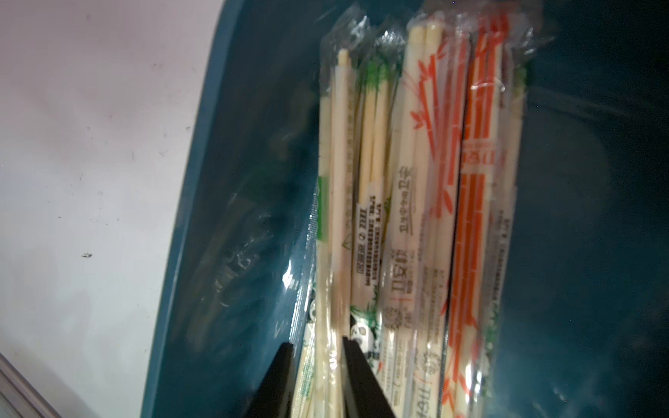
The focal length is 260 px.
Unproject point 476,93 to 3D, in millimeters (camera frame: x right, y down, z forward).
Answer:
(50, -38, 94)

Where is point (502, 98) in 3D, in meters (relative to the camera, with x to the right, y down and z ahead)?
(0.059, -0.036, 0.094)

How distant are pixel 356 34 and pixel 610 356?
0.146m

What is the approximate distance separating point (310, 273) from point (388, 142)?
0.076 m

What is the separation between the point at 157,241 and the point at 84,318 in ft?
0.389

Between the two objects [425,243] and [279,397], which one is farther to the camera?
[425,243]

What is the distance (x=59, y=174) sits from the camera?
7.67 inches

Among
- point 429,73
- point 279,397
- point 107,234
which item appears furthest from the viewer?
point 107,234

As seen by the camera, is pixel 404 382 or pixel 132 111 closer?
pixel 404 382

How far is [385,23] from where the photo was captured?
8.8cm

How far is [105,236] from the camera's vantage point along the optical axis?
187 millimetres

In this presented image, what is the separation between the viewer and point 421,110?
9.3 cm

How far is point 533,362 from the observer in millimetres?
113

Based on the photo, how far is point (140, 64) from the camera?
0.156 m

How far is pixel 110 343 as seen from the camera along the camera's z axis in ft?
0.667

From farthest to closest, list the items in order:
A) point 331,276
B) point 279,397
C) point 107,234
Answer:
point 107,234
point 331,276
point 279,397

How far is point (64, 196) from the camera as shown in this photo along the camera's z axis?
0.196 m

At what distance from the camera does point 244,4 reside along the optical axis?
0.195ft

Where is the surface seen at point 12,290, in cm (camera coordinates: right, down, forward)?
(-32.0, 7.6, 24.2)

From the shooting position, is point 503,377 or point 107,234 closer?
point 503,377

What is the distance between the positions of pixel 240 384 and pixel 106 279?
0.457ft

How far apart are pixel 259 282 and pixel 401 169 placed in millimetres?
84

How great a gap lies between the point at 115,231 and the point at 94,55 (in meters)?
0.114
